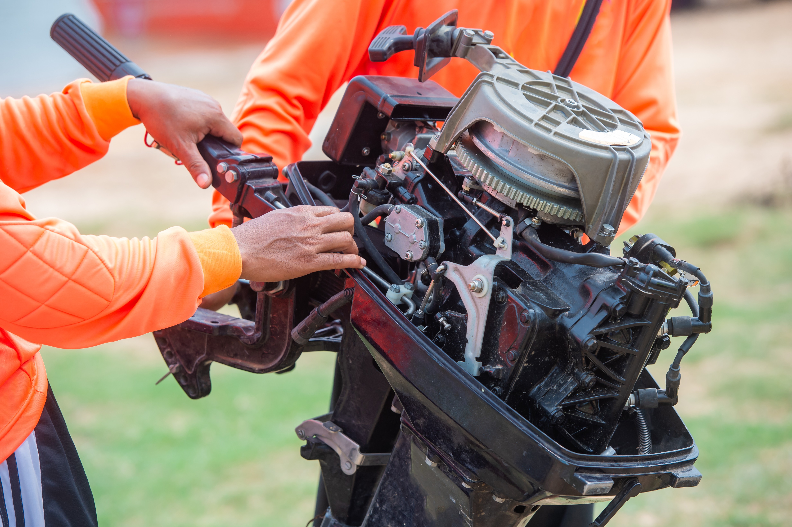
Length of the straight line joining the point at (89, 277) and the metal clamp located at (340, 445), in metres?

0.352

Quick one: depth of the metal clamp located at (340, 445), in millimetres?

1152

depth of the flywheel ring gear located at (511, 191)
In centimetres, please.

97.3

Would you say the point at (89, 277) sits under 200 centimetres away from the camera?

yes

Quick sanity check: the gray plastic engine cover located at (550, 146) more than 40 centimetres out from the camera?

yes

